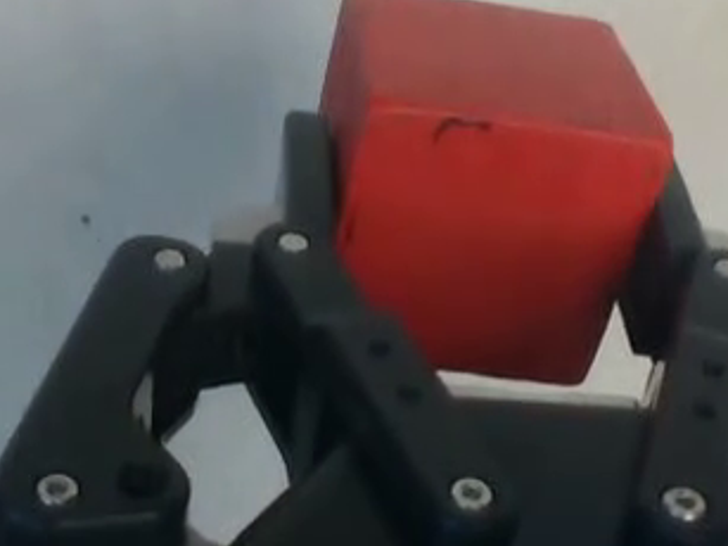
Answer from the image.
Q1. How far does the camera sit from point (84, 231)?
A1. 394 mm.

Q2. I'm wondering how far point (84, 231) is from point (314, 103).
A2. 73 mm.

Q3. How far away from the viewer does point (164, 91) sit?
A3. 375 mm.

Q4. Find the distance between point (314, 103) and the camera.
A4. 378 mm.

Q5. Tell me the distance between the camera and point (138, 176).
A5. 387 mm.

Q6. Straight-line distance, point (138, 176) to point (169, 162)?
A6. 9 mm.

Q7. Quick one: depth of point (10, 392)?
A7. 419 mm.

